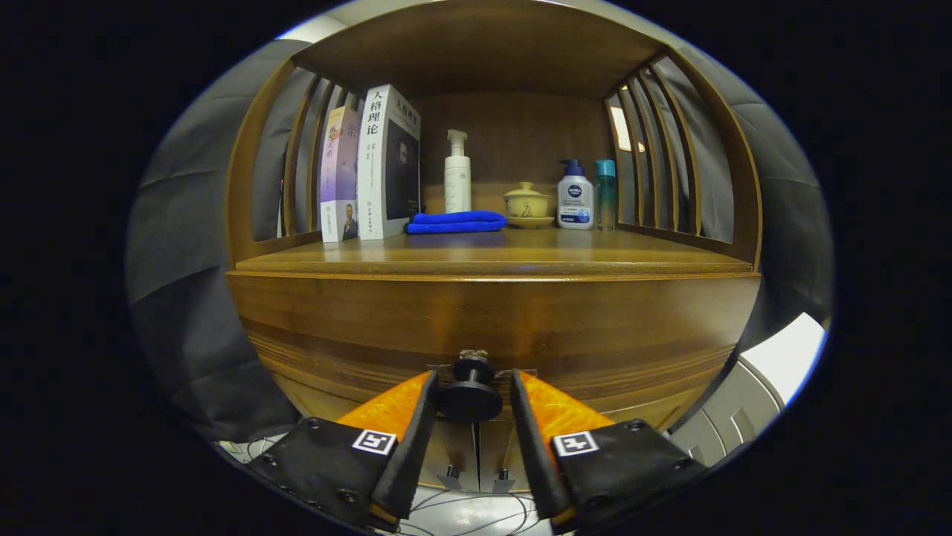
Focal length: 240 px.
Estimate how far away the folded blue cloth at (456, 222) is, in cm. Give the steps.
Physical size ~ 13.3 cm
Endpoints: (408, 224), (506, 220)
Apparent size = sqrt((506 - 408)**2 + (224 - 220)**2) = 98 px
Distance from the camera = focal length * physical size / apparent size = 240 * 13.3 / 98 = 32.6 cm
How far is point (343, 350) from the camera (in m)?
0.158
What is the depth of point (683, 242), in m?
0.231
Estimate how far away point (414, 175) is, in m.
0.374
